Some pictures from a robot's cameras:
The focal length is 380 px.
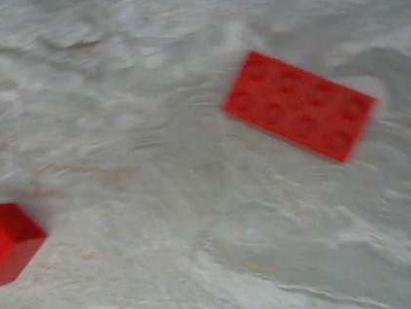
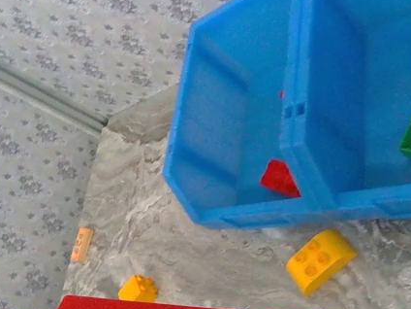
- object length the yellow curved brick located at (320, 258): 60 mm.
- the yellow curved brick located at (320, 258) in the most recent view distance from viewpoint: 343 mm.
